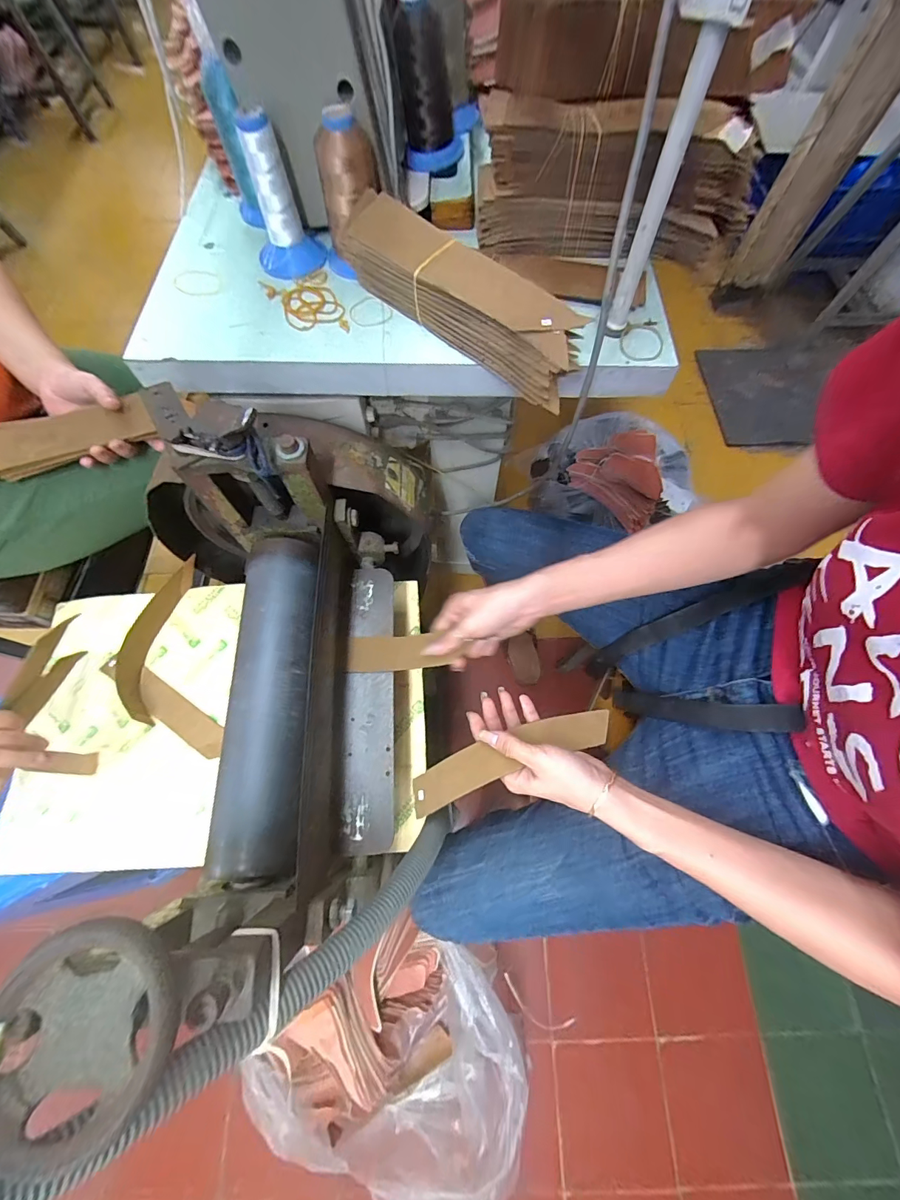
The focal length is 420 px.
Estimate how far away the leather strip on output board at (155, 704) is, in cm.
54.4
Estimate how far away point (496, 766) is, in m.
0.395
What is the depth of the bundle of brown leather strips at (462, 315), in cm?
39.3
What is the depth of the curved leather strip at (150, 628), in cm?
55.9
